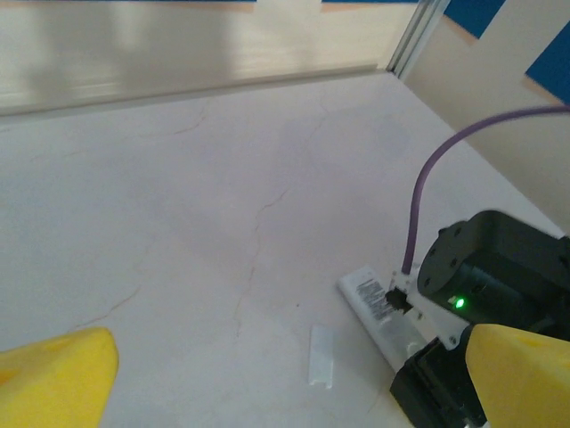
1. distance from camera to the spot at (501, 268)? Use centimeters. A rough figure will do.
19
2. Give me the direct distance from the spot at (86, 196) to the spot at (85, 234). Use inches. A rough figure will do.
2
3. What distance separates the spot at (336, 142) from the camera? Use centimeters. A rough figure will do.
57
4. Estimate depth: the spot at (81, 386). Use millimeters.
80
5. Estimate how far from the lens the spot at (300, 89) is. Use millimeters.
636
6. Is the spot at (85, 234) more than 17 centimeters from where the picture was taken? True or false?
True
